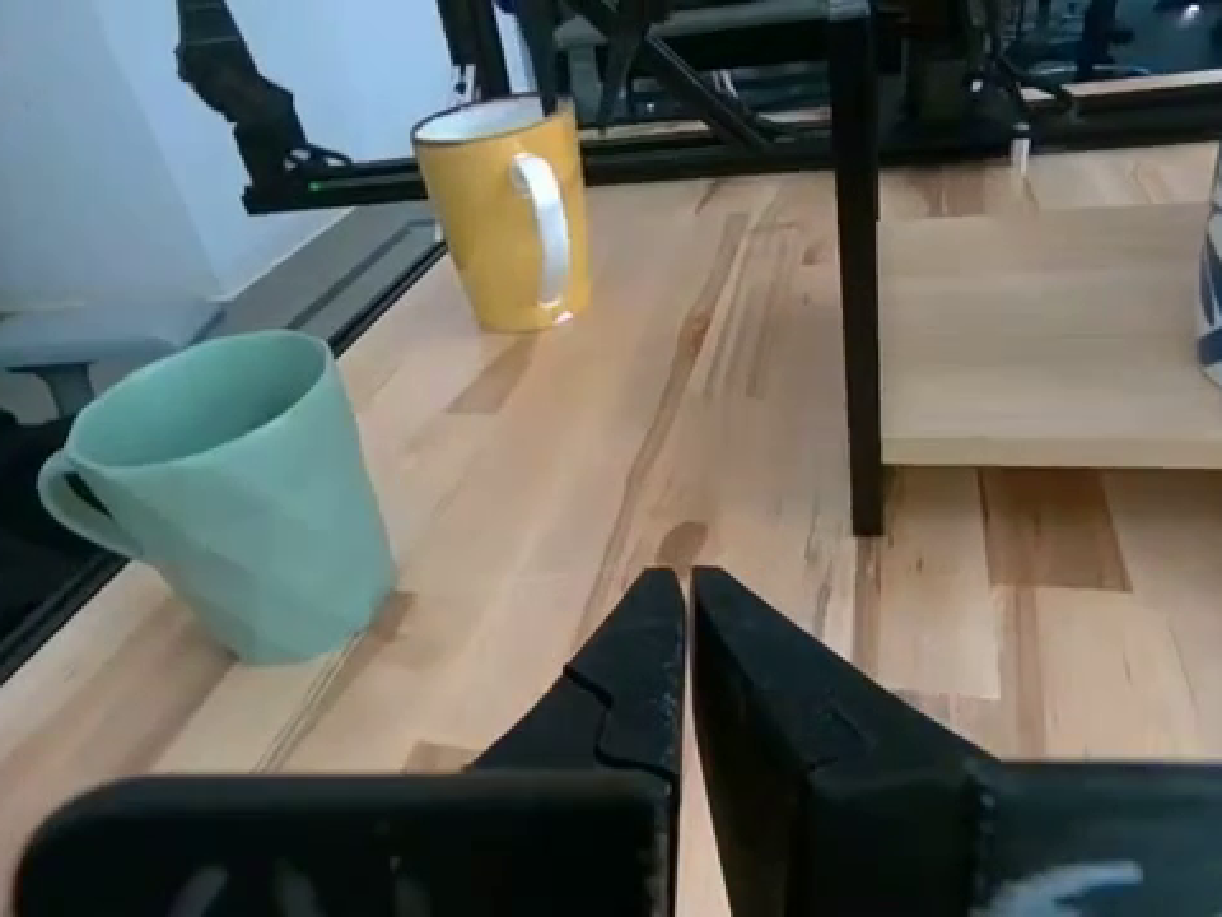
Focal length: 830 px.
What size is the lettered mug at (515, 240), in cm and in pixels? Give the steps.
Actual span ≈ 13.5 cm
Edge pixels: (488, 103), (533, 330)
Span in pixels = √((533 − 488)² + (330 − 103)²) = 231 px
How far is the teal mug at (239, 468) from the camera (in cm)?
29.8
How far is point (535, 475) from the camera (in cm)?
37.9
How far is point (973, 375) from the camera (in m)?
0.307
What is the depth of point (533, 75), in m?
0.490
